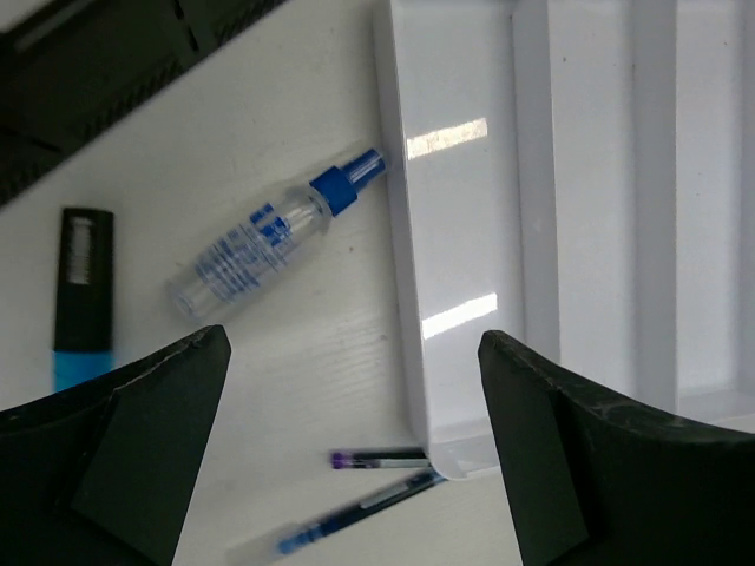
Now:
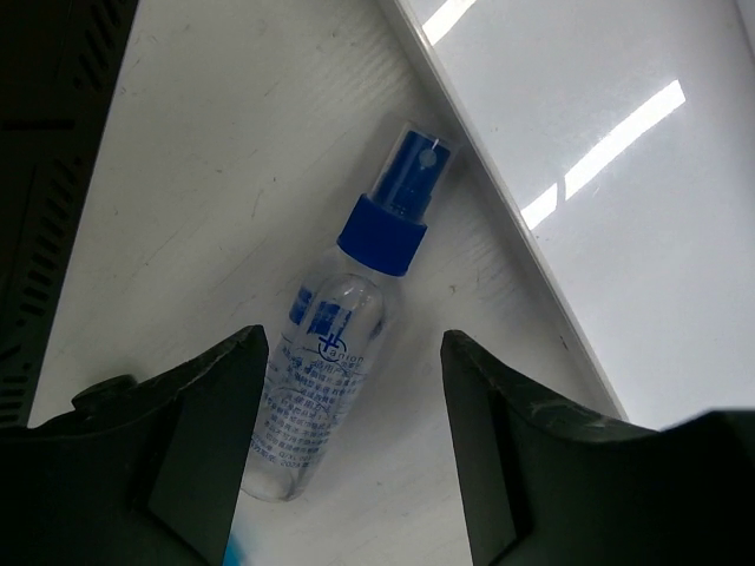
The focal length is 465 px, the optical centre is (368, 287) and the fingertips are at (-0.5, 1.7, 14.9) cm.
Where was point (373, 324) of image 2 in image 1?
[302, 238]
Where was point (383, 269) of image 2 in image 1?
[329, 204]
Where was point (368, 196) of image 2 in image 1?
[338, 167]
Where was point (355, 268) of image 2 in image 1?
[316, 195]
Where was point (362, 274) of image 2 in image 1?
[318, 200]
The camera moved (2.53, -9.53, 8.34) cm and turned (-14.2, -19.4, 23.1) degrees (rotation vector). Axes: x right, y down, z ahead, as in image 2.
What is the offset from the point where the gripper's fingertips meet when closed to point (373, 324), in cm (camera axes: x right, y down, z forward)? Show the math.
Match in image 1: (302, 238)
Lens distortion: small
With the camera's turn undone = (302, 238) rotated by (14.2, 19.4, -23.1) degrees = (419, 117)
Shift in y = 117 − 324 = -207 px
Pixels from centre = 117 − 287 = -170 px
Depth = (focal length × move down − pixels from centre × move ahead) / shift = (465 × (-9.53) − (-170) × 8.34) / (-207) = (-4431.45 − (-1417.8)) / (-207) = -3013.65 / (-207) = 14.6 cm
Right of the camera = (x − centre x) × depth / focal length = (373 − 368) × 14.6 / 465 = 0.2 cm
Down from the camera = (y − centre y) × depth / focal length = (324 − 287) × 14.6 / 465 = 1.2 cm
Offset = (right, down, depth) − fingertips = (0.2, 1.2, 14.6) − (-0.5, 1.7, 14.9) = (0.7, -0.5, -0.3) cm
Between the fingers? yes
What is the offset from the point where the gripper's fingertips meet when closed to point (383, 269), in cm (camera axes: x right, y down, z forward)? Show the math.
Match in image 1: (329, 204)
Lens distortion: small
With the camera's turn undone = (329, 204) rotated by (14.2, 19.4, -23.1) degrees = (431, 68)
Shift in y = 68 − 269 = -201 px
Pixels from centre = 68 − 287 = -219 px
Depth = (focal length × move down − pixels from centre × move ahead) / shift = (465 × (-9.53) − (-219) × 8.34) / (-201) = (-4431.45 − (-1826.46)) / (-201) = -2604.99 / (-201) = 13.0 cm
Right of the camera = (x − centre x) × depth / focal length = (383 − 368) × 13.0 / 465 = 0.4 cm
Down from the camera = (y − centre y) × depth / focal length = (269 − 287) × 13.0 / 465 = -0.5 cm
Offset = (right, down, depth) − fingertips = (0.4, -0.5, 13.0) − (-0.5, 1.7, 14.9) = (0.9, -2.2, -1.9) cm
Between the fingers? no
